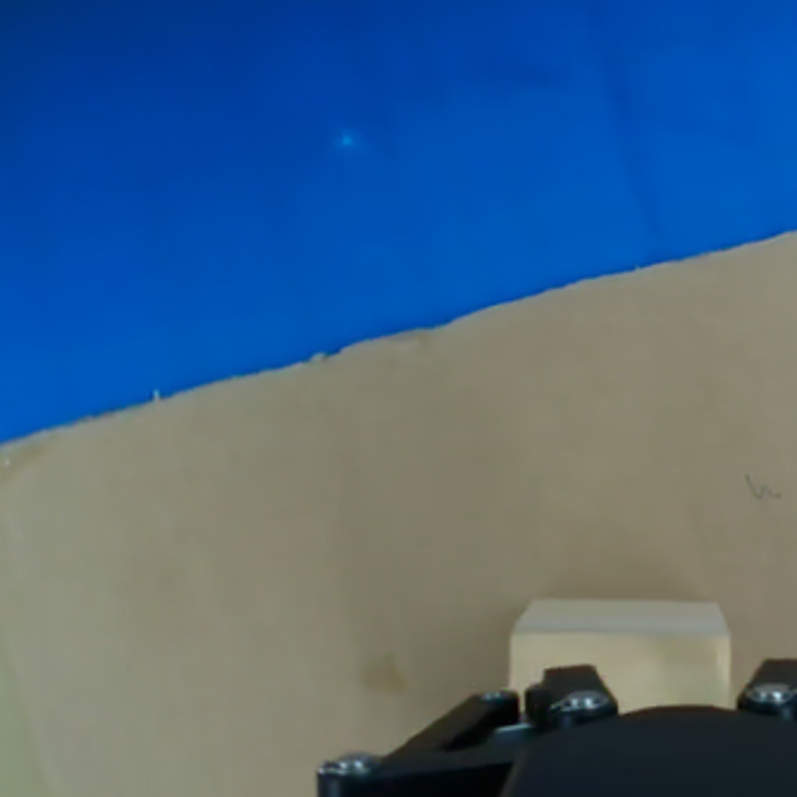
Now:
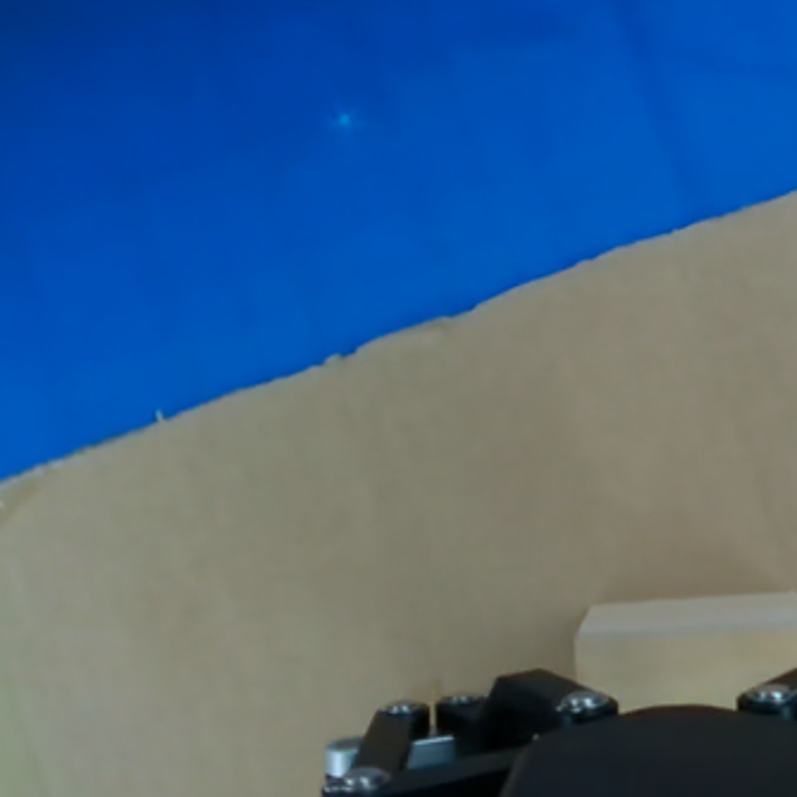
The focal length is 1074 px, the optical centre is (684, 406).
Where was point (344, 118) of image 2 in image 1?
[344, 139]
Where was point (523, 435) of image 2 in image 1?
[484, 441]
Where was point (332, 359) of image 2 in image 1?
[318, 357]
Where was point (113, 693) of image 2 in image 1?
[93, 642]
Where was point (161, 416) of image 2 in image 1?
[157, 395]
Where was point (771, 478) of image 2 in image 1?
[703, 499]
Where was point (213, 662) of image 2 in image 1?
[186, 621]
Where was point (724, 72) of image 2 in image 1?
[693, 131]
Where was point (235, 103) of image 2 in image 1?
[248, 119]
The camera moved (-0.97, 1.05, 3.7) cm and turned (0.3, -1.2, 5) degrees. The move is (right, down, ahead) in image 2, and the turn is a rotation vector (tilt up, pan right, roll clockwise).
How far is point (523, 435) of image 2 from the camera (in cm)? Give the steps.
Match in image 1: (484, 441)
Lens distortion: small
With the camera's turn undone = (484, 441) rotated by (-0.3, 1.2, -5) degrees = (511, 463)
Disparity in y = 463 - 435 = 28 px
Pixels from centre = 463 - 406 = 57 px
Depth = (focal length * move down - pixels from centre * move ahead) / disparity = (1074 * 1.05 - 57 * 3.7) / 28 = (1127.7 - 210.9) / 28 = 916.8 / 28 = 32.7 cm
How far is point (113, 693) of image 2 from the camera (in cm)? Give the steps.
Match in image 1: (93, 642)
Lens distortion: small
With the camera's turn undone = (93, 642) rotated by (-0.3, 1.2, -5) degrees = (144, 694)
Disparity in x = 144 - 113 = 31 px
Pixels from centre = 144 - 684 = -540 px
Depth = (focal length * move right - pixels from centre * move ahead) / disparity = (1074 * (-0.97) - (-540) * 3.7) / 31 = (-1041.78 - (-1998)) / 31 = 956.22 / 31 = 30.8 cm
